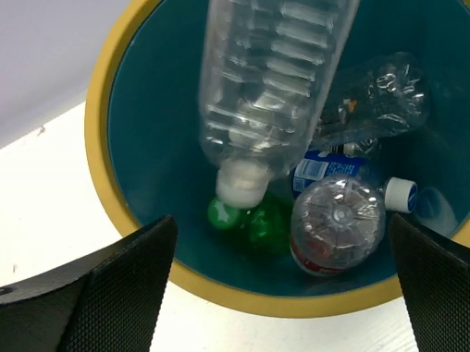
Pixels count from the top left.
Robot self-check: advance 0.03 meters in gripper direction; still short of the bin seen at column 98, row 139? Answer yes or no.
Yes

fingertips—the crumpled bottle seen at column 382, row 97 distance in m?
0.184

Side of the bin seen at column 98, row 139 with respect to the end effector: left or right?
left

